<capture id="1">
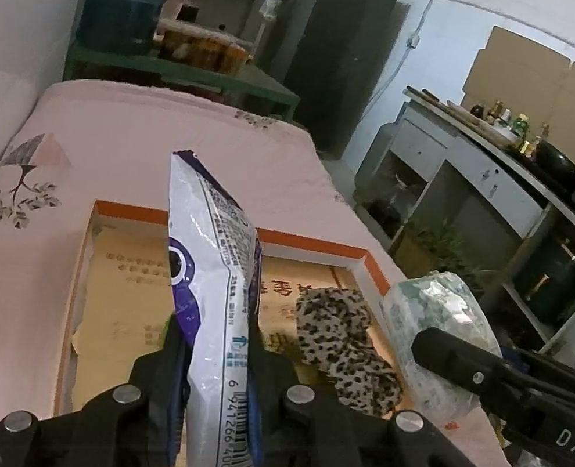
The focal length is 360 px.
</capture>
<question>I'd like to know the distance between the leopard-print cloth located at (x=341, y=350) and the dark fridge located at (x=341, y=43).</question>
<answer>230.1cm</answer>
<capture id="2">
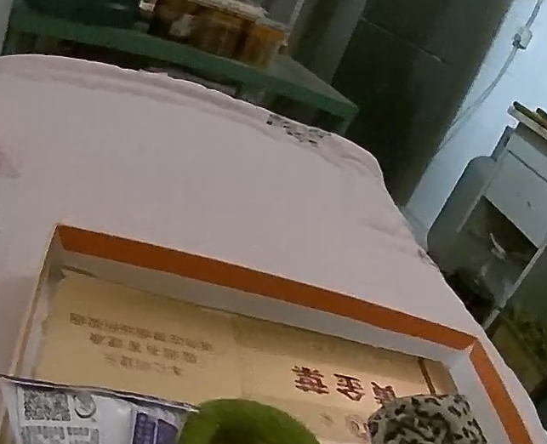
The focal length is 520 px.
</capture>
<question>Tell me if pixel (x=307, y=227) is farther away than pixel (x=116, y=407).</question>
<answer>yes</answer>
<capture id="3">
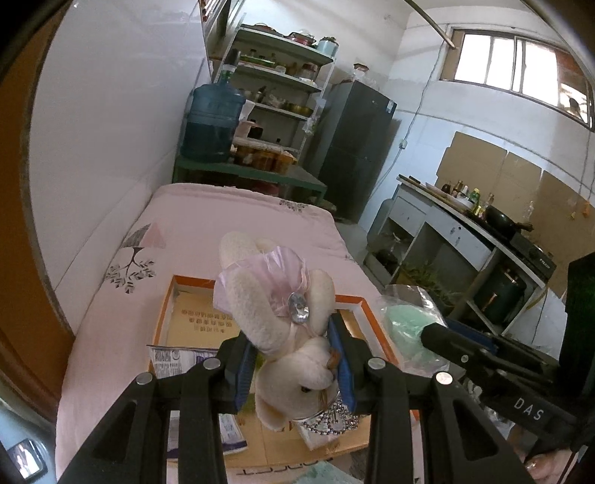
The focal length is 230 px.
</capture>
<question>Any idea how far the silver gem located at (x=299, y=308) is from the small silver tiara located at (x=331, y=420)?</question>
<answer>5.8cm</answer>
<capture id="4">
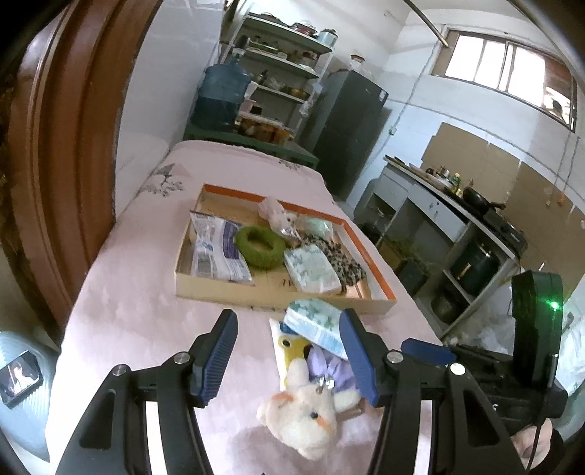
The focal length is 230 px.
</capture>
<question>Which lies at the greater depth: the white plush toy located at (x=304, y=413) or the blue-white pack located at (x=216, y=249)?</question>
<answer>the blue-white pack</answer>
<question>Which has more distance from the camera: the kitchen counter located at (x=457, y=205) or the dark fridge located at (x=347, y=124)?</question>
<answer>the dark fridge</answer>
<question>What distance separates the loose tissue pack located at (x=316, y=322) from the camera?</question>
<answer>19.6cm</answer>
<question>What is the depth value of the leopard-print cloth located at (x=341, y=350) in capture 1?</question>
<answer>26.2cm</answer>
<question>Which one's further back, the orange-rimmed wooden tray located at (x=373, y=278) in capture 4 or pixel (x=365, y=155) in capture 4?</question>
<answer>pixel (x=365, y=155) in capture 4</answer>
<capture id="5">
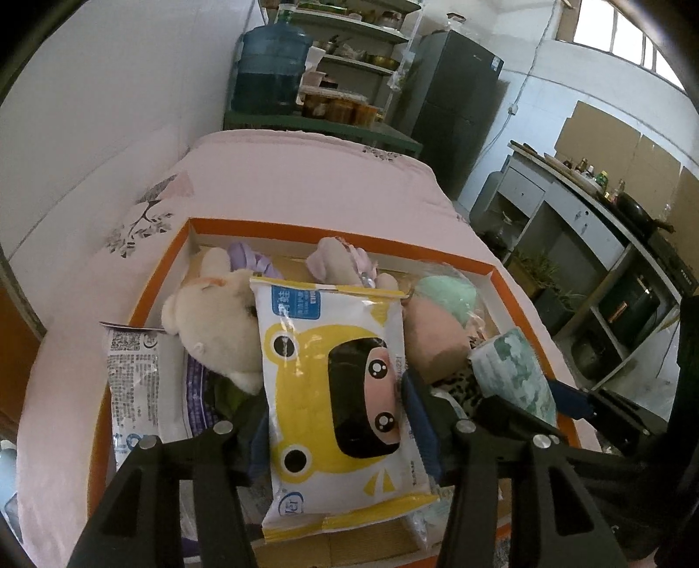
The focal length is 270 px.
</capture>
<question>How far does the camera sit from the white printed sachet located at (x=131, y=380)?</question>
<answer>8.6cm</answer>
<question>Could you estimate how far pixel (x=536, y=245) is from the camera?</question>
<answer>115.9cm</answer>
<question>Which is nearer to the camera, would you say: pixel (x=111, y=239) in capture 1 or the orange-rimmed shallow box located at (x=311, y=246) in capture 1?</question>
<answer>pixel (x=111, y=239) in capture 1</answer>
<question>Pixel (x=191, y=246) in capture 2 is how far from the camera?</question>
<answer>36.2cm</answer>
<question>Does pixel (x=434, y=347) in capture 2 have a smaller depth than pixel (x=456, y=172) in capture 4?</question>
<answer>yes</answer>
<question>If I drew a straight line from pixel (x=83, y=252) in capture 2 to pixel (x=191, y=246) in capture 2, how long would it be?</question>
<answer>10.7cm</answer>
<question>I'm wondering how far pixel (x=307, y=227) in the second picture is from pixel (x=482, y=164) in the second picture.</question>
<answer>154.0cm</answer>
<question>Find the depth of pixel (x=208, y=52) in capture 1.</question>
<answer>105.4cm</answer>
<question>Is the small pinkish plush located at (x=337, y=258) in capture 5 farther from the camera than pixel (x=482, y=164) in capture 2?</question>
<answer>no</answer>
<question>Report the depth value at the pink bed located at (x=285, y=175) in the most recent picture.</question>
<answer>35.6cm</answer>
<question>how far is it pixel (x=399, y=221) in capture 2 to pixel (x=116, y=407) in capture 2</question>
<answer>50.7cm</answer>
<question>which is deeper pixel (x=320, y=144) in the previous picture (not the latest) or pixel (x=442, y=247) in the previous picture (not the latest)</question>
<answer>pixel (x=320, y=144) in the previous picture (not the latest)</answer>
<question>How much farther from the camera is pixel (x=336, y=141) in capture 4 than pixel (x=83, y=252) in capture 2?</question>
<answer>190.2cm</answer>
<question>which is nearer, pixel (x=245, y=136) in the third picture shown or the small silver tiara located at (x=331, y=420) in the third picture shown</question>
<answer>the small silver tiara located at (x=331, y=420) in the third picture shown</answer>
